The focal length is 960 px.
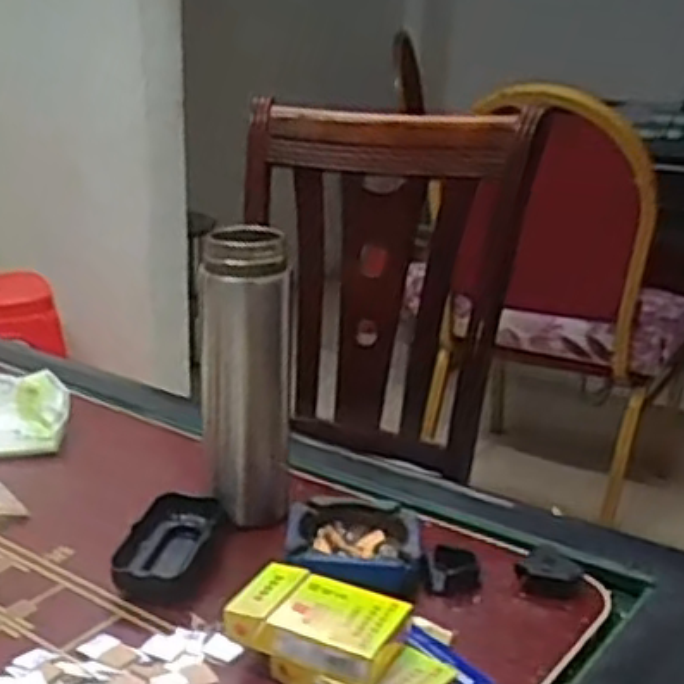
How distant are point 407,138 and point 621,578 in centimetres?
84.1

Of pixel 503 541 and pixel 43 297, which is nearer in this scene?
pixel 503 541

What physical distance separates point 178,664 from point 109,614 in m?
0.07

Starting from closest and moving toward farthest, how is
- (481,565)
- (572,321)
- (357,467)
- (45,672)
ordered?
(45,672), (481,565), (357,467), (572,321)

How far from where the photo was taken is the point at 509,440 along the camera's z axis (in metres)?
2.73

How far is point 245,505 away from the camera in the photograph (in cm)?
68.2

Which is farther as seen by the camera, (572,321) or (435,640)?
(572,321)

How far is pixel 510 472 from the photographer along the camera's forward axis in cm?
257.8

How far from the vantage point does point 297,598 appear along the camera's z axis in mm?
537

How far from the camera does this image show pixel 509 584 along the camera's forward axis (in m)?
0.65

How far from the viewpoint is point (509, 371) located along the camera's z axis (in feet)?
8.57

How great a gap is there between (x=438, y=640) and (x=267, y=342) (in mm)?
232

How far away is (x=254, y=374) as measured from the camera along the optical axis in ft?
2.18

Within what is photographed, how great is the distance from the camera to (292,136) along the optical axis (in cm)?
144.0

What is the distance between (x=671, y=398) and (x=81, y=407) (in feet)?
7.29

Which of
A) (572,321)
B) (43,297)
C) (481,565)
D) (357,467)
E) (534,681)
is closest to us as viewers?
(534,681)

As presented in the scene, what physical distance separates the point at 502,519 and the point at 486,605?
0.11 meters

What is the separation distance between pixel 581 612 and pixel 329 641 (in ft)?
0.61

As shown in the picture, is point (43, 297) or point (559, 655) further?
point (43, 297)

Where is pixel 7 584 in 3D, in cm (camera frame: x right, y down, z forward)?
(-22.6, 16.4, 61.7)

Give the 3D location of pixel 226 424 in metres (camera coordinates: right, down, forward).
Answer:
(-0.080, 0.058, 0.668)

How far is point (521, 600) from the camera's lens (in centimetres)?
63.2

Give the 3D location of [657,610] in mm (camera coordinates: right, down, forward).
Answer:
(196, 170, 616)
